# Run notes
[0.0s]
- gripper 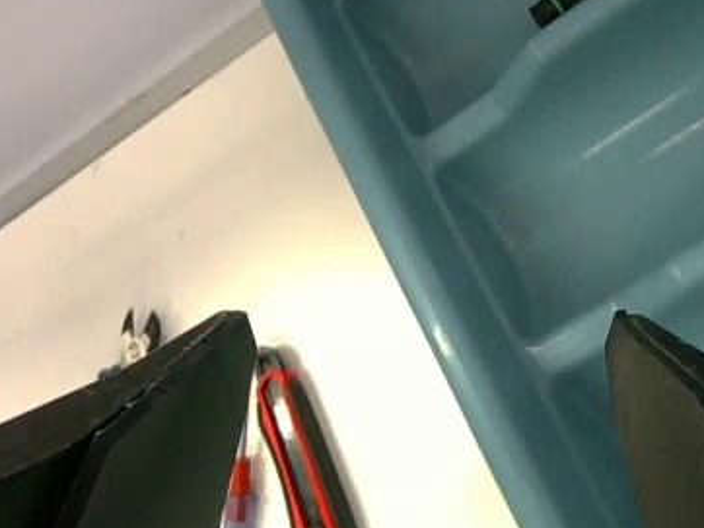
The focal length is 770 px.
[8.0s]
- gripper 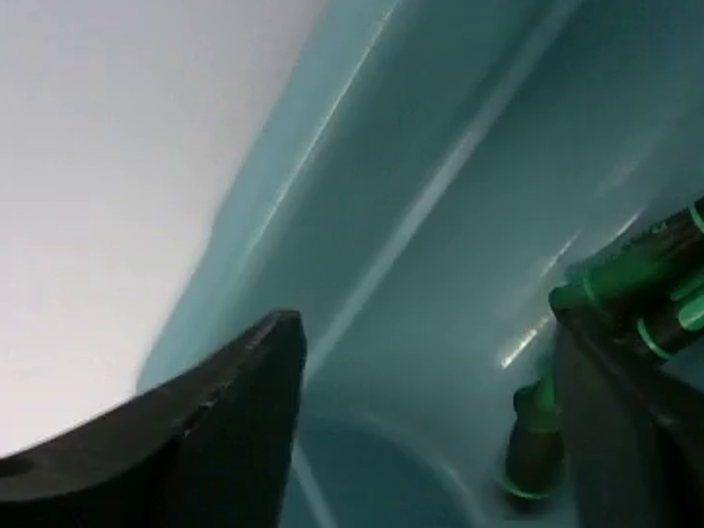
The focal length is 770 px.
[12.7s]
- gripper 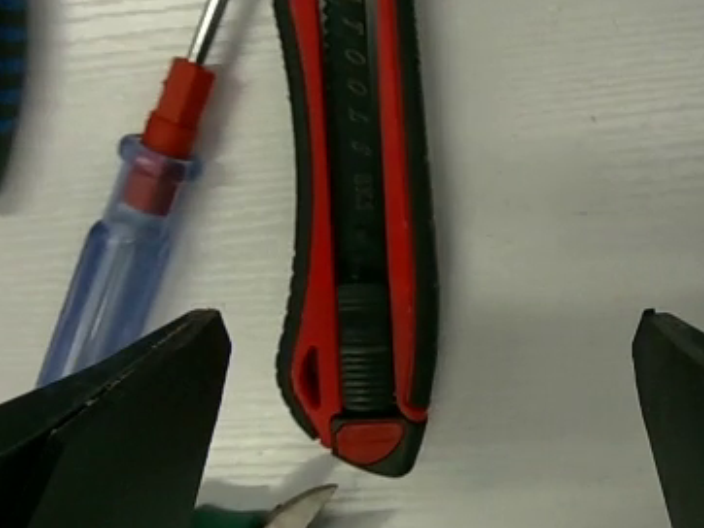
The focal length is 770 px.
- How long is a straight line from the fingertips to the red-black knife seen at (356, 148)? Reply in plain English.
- Distance is 5.1 cm.
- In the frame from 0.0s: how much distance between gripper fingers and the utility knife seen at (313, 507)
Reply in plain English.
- roughly 32.5 cm
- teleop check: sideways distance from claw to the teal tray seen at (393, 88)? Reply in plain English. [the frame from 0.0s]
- 1.9 cm left to line up with the teal tray seen at (393, 88).
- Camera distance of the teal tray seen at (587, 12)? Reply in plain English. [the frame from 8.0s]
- Close to 18.1 cm.
